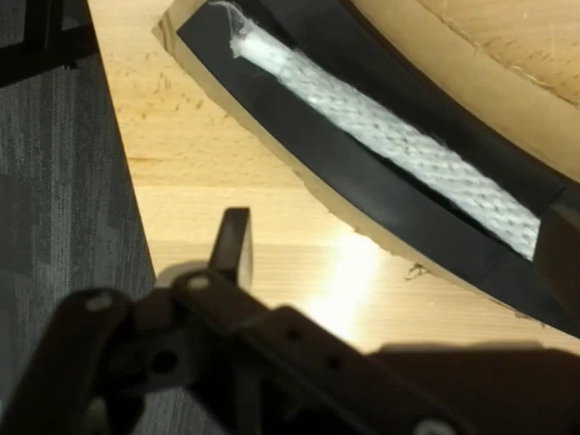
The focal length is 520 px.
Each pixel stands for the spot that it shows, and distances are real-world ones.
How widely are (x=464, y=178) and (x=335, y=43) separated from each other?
0.075 m

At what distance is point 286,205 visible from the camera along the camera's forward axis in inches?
13.03

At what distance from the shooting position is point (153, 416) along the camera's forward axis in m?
1.844

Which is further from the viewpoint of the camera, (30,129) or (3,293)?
(3,293)

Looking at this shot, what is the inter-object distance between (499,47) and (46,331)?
246 millimetres

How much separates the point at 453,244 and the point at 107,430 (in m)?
0.175

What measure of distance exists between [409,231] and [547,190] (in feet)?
0.190

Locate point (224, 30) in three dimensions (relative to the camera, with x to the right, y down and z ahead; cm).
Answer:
(-2.8, -8.0, 22.1)

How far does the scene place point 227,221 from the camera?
14.2 centimetres

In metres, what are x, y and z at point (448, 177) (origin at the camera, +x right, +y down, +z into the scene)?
(0.064, -0.016, 0.207)

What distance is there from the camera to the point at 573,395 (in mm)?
81

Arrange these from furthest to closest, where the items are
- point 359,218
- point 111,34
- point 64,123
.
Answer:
1. point 64,123
2. point 111,34
3. point 359,218

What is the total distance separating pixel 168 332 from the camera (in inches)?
4.39

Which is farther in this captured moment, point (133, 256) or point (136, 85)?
point (133, 256)

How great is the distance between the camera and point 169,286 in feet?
0.379

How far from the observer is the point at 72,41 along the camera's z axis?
0.905 m

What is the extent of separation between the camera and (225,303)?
0.346 feet

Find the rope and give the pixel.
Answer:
(382,124)
